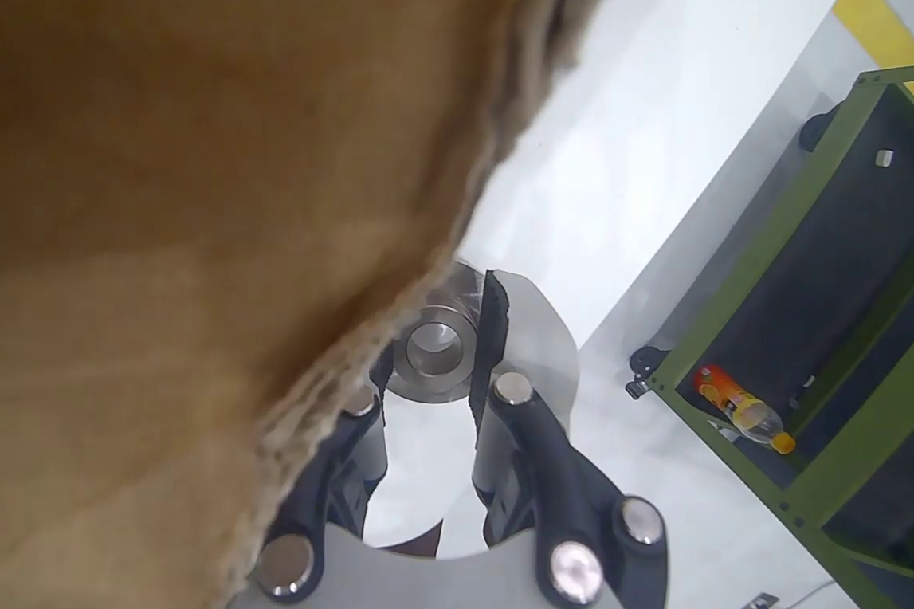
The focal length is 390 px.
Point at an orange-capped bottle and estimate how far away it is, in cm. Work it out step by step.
Position in the image: (756, 421)
Edges: (696, 372), (792, 449)
Apparent size = √((792 - 696)² + (449 - 372)²) = 123 px
True size ≈ 19.9 cm
Distance = focal length · true size / apparent size = 390 · 19.9 / 123 = 63.1 cm
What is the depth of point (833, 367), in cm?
73.5
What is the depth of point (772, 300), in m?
0.685
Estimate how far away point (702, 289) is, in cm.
82.0
